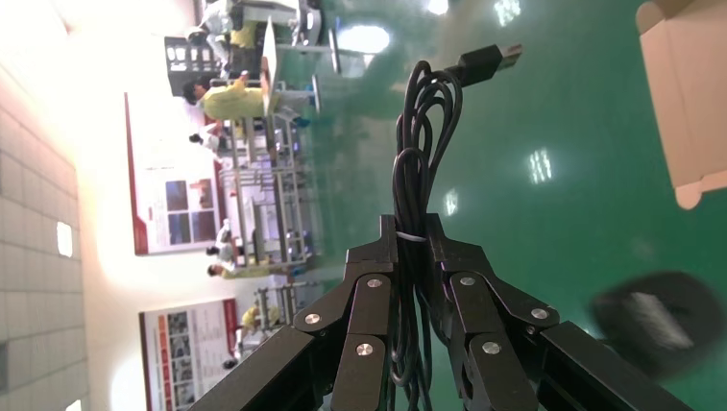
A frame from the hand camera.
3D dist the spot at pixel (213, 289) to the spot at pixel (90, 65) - 332 centimeters
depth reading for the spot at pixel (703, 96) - 51 centimeters
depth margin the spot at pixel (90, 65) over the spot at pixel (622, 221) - 492 centimeters
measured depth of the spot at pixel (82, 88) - 558 centimeters
